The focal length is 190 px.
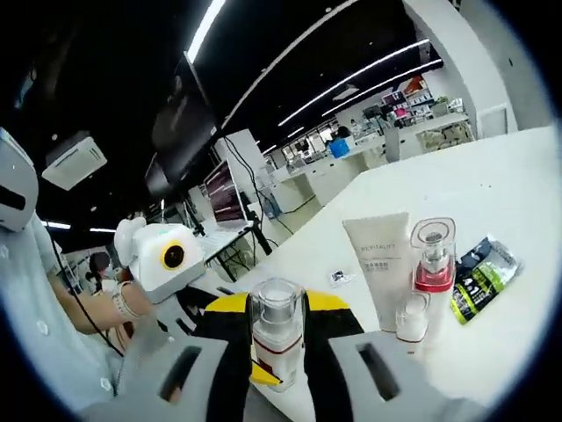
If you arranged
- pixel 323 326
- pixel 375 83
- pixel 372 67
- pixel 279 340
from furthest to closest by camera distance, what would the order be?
pixel 375 83 → pixel 372 67 → pixel 279 340 → pixel 323 326

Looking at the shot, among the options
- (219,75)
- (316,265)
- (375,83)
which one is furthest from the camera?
(375,83)

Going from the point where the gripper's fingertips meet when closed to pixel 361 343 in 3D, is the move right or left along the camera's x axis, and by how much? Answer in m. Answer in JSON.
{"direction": "right", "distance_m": 0.018}

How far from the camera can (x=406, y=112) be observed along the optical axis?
3.36 meters

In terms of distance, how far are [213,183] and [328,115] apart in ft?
18.05

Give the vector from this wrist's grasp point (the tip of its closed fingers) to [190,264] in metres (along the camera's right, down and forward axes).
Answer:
(-0.098, -0.003, 0.034)

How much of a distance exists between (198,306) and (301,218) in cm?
308.6

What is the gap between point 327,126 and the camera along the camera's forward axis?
505.8 cm

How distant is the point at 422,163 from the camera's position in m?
0.66

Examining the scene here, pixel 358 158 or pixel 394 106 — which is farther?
pixel 394 106

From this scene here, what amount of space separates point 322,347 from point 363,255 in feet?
0.36

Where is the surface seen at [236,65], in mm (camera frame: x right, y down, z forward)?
(-665, -2231, 2151)

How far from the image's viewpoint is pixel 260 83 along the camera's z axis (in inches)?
119.02

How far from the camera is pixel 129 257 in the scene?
4.98 inches

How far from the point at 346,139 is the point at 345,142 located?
0.506ft

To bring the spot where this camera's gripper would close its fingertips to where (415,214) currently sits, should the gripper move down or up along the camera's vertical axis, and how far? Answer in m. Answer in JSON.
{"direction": "up", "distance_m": 0.045}

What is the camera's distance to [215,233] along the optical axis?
0.77m

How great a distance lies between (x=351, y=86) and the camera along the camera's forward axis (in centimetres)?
418.4

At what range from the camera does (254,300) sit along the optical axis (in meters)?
0.10

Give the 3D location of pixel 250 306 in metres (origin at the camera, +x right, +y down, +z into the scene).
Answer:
(-0.016, 0.054, 0.093)

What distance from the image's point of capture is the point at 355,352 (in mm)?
44

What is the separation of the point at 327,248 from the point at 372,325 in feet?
0.96

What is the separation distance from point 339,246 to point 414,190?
0.34m

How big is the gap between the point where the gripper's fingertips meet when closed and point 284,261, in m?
0.43

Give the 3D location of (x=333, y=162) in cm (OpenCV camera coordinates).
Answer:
(79.3, -71.5, 260.9)

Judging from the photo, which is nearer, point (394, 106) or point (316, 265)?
point (316, 265)

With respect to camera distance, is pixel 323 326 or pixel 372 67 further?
pixel 372 67
